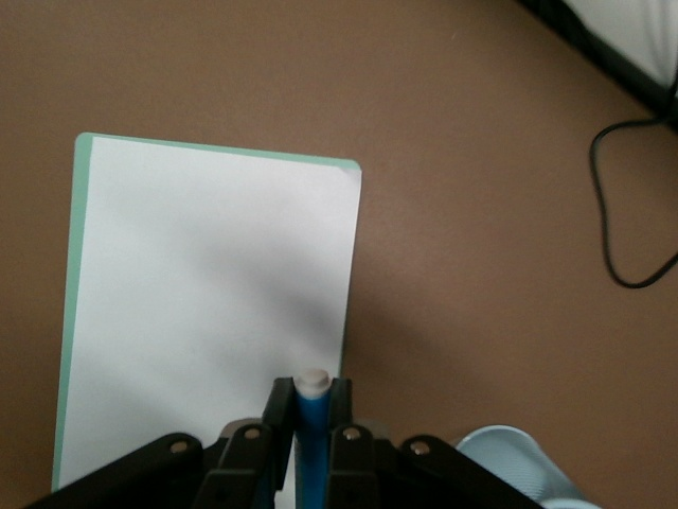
please estimate depth for the point at (237, 147)
Roughly is fine. Reply in plain English. Answer: It's 32 centimeters away.
Are the camera and the point at (587, 85) separated by more than 65 centimeters? Write 1 for yes and 0 for no. Answer: 0
Is distance camera to the point at (364, 218) smaller than 41 centimeters? Write 1 for yes and 0 for no. Answer: 1
Say the depth of the point at (452, 248). Roughly is fine. Reply in plain English. Answer: I'd say 33 centimeters.
Estimate depth: the point at (646, 202). Roughly is fine. Reply in plain English. Answer: I'd say 33 centimeters.
